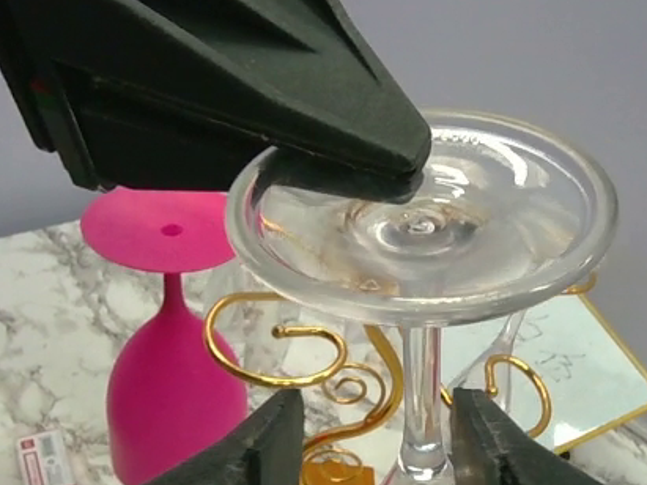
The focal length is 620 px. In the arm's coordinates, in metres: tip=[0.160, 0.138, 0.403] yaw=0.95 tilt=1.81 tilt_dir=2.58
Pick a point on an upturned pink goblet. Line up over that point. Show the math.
Upturned pink goblet: at (175, 367)
Where the gripper would land: (377, 398)
Gap right in the picture ≈ -0.082 m
Gap up in the picture ≈ 0.140 m
Picture right, in the arm's axes = (cos(yaw), sin(yaw)) = (cos(0.95), sin(0.95)) = (0.582, 0.813)
Picture up, in the arm's axes = (-sin(yaw), cos(yaw)) = (-0.813, 0.582)
Move = gap right × picture right + gap up × picture up = -0.082 × (0.582, 0.813) + 0.140 × (-0.813, 0.582) = (-0.162, 0.015) m
New position = tip + move = (0.160, 0.138) + (-0.162, 0.015) = (-0.002, 0.153) m
Distance to move = √((-0.162)² + 0.015²) = 0.163 m
Already lined up (within 0.02 m)? 0.163 ≥ 0.02, so no
